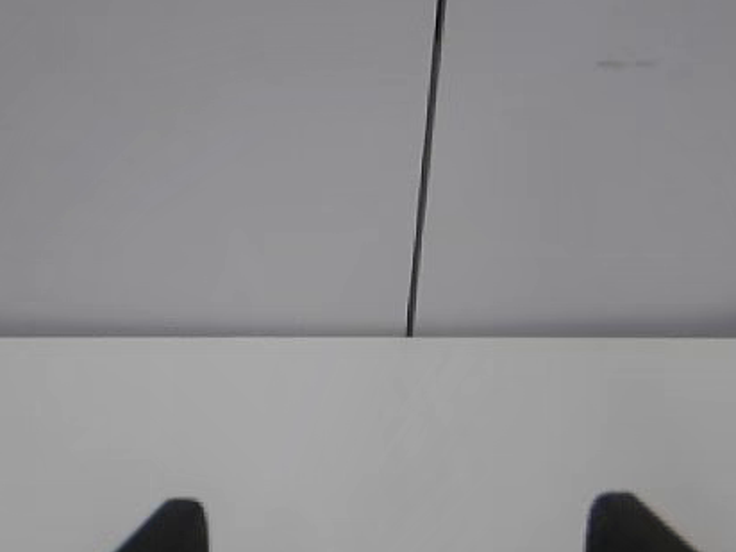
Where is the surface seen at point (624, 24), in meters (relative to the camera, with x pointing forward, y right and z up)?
(0.613, 0.177, 0.174)

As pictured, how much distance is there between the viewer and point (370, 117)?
64.0cm

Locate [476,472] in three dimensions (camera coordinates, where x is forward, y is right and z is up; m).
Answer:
(0.577, 0.071, -0.130)

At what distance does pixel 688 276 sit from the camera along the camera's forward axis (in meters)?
0.717

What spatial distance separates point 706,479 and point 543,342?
0.593 feet

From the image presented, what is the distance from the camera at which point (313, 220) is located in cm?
68.0

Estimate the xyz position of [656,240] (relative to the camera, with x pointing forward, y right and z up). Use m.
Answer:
(0.699, 0.229, 0.028)

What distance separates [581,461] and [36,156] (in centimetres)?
44.3

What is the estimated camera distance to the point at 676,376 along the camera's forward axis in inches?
26.51

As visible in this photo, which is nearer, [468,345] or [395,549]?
[395,549]

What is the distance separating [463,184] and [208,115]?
196 mm

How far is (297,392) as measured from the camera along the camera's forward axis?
2.162 feet

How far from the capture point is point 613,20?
0.611 m

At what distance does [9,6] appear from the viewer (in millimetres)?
596

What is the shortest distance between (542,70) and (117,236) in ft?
1.123

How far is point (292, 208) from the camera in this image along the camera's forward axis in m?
0.674

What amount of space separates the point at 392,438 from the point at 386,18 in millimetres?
289

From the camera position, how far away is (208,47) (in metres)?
0.613

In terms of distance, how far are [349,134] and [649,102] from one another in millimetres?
219
